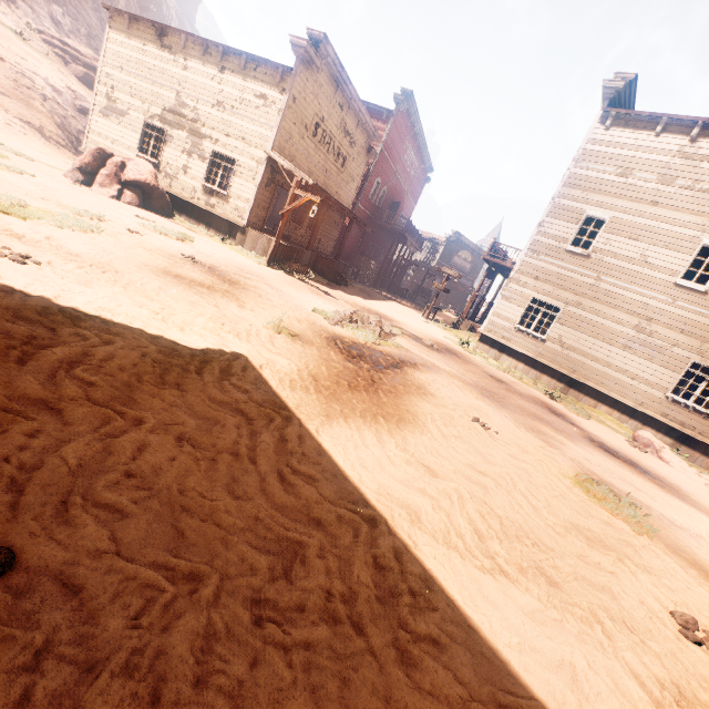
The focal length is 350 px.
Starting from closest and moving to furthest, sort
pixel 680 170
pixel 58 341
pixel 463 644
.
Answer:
pixel 463 644 < pixel 58 341 < pixel 680 170

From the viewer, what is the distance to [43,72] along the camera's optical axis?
25969 mm

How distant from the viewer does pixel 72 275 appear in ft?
15.8

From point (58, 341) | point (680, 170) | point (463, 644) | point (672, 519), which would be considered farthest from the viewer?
point (680, 170)

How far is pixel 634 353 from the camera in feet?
45.5

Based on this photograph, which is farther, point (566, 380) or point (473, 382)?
point (566, 380)

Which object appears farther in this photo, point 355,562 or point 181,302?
point 181,302

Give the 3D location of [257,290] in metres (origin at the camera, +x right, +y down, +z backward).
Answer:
(-2.50, -1.65, -9.16)

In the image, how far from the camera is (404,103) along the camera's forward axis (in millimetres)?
23609

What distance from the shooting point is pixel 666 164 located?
13.5 m

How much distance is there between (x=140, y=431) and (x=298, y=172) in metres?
14.2

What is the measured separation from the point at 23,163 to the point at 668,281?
2361 centimetres

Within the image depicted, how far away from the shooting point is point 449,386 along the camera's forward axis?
7.88 m

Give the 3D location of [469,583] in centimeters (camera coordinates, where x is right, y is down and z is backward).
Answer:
(85, 169, -261)

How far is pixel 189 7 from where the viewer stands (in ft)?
255

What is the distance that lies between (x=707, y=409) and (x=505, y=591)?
15320 millimetres

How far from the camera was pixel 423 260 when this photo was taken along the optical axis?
43.9 m

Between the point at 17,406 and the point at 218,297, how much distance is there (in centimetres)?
470

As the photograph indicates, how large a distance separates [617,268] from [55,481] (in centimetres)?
1785

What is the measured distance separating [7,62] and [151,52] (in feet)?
56.5

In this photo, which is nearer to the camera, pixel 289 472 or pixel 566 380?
pixel 289 472

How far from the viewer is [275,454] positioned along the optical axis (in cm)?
307

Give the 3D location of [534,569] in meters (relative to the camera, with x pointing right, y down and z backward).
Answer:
(1.57, 1.88, -3.09)
